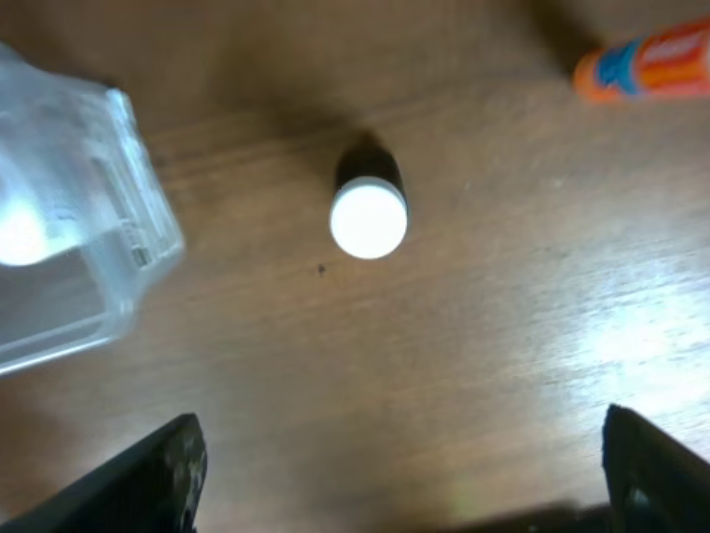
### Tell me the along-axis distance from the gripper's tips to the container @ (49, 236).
12.1 cm

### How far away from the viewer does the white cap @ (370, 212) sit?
18.4 cm

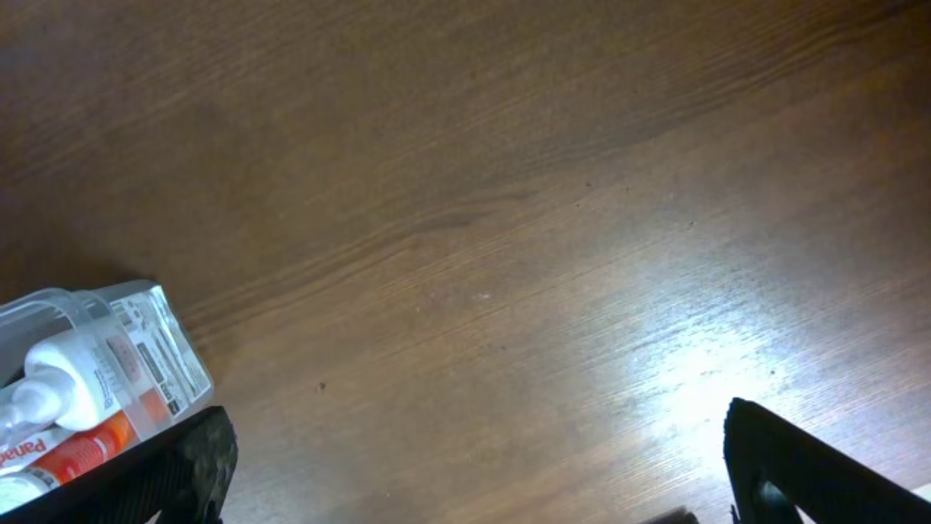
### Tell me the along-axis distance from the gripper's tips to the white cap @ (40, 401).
13.9 cm

